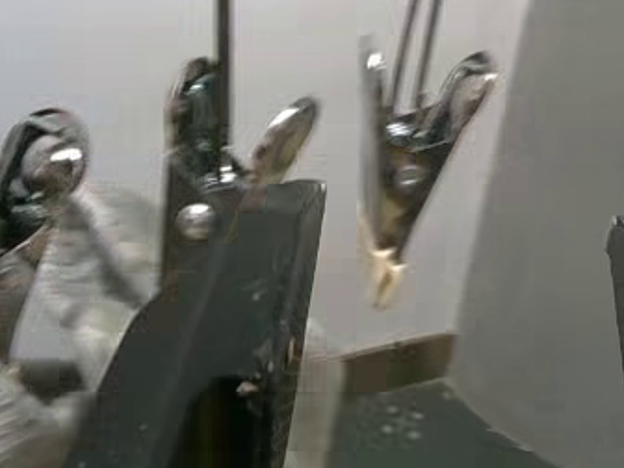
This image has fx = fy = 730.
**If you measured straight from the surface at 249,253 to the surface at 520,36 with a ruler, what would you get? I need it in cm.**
79.5

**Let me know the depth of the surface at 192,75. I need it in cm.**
12.4

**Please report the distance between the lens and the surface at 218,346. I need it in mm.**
69

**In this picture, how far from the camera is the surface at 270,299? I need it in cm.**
7.4

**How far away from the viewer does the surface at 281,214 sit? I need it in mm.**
89

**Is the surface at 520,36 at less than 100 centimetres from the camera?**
yes

